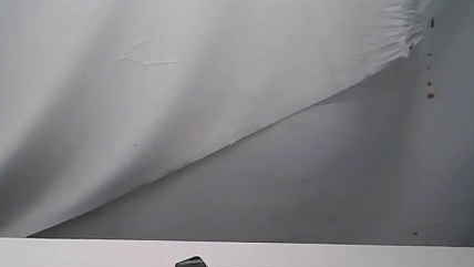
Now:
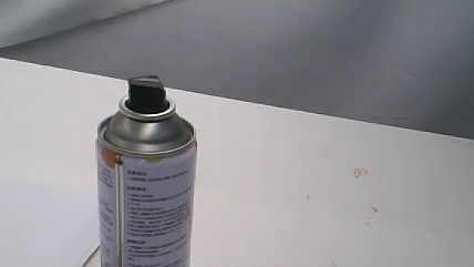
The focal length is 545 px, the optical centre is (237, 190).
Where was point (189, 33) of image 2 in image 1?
[230, 181]
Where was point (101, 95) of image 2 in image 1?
[155, 257]
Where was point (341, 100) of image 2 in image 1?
[384, 220]
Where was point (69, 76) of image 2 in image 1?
[125, 243]
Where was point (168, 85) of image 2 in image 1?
[217, 231]
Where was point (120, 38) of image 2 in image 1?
[167, 195]
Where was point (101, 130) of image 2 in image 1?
out of view
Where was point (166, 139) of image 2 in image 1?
out of view
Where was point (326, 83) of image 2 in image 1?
[365, 206]
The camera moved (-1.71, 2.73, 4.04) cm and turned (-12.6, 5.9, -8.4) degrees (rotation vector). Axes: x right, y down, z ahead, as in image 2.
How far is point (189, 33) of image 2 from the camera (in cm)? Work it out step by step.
In image 1: (230, 181)
Lens distortion: small
With the camera's turn undone = (230, 181) rotated by (12.6, -5.9, 8.4) degrees = (183, 53)
Disparity in y = 53 - 33 = 20 px
Pixels from centre = 53 - 190 = -137 px
Depth = (focal length * move down - pixels from centre * move ahead) / disparity = (545 * 2.73 - (-137) * 4.04) / 20 = (1487.85 - (-553.48)) / 20 = 2041.33 / 20 = 102.1 cm
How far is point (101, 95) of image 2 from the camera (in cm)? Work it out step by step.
In image 1: (155, 257)
Lens distortion: small
With the camera's turn undone = (155, 257) rotated by (12.6, -5.9, 8.4) degrees = (96, 120)
Disparity in y = 120 - 95 = 25 px
Pixels from centre = 120 - 190 = -70 px
Depth = (focal length * move down - pixels from centre * move ahead) / disparity = (545 * 2.73 - (-70) * 4.04) / 25 = (1487.85 - (-282.8)) / 25 = 1770.65 / 25 = 70.8 cm
